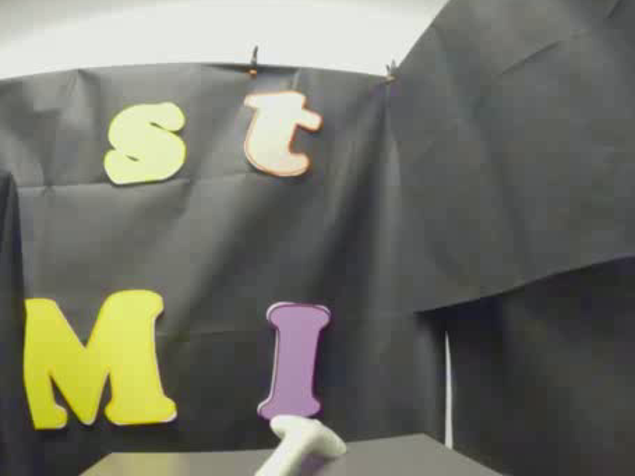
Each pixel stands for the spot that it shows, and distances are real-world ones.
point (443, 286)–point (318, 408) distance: 44.9 centimetres.
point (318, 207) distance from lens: 107.7 centimetres.
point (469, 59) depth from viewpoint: 76.8 centimetres.
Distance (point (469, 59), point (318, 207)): 52.4 centimetres.
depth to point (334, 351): 101.4 centimetres.
